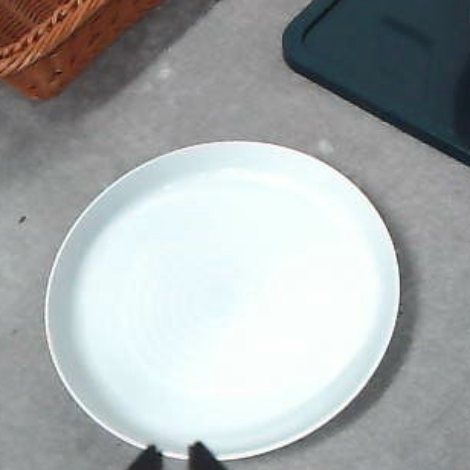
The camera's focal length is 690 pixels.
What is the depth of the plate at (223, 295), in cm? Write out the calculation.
True size: about 18.3 cm
Opposite edges: (46, 300), (397, 300)
Size in pixels = 397 - 46 = 351 px
Depth = focal length * true size / size in pixels = 690 * 18.3 / 351 = 36.0 cm
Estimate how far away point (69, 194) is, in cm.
42.8
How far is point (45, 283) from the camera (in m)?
0.403
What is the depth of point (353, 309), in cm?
34.9
